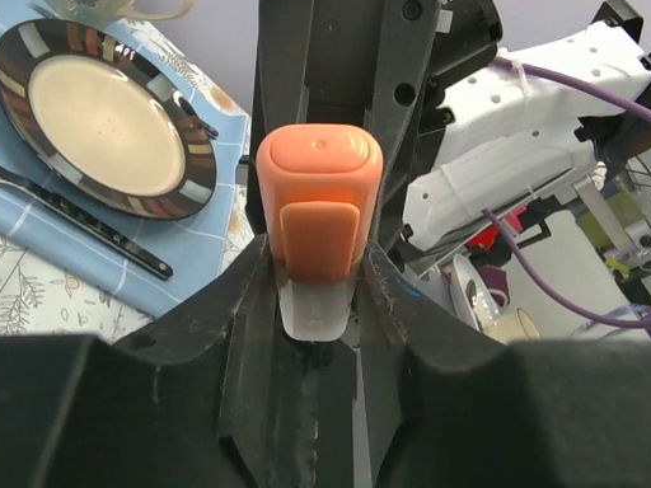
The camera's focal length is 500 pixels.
does the orange cap fall within 30 mm of gripper tips
Answer yes or no.
no
from the fingertips, is the plate seen at (x=92, y=106) under 240 mm away
Answer yes or no.
no
